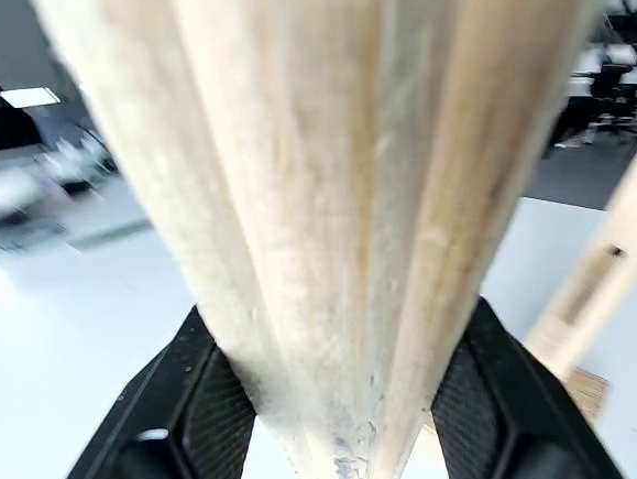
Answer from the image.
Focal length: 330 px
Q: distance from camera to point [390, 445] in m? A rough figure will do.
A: 0.08 meters, roughly.
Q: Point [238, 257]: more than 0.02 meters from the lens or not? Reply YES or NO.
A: YES
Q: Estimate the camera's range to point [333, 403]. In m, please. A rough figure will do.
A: 0.06 meters or so.
